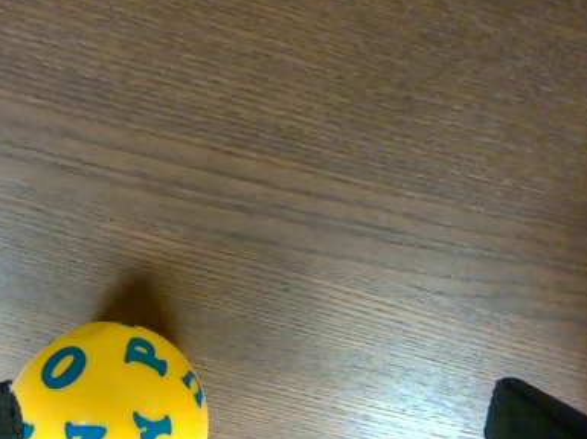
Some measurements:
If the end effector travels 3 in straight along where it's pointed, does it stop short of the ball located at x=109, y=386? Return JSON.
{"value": false}

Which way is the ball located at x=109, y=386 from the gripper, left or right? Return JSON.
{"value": "left"}

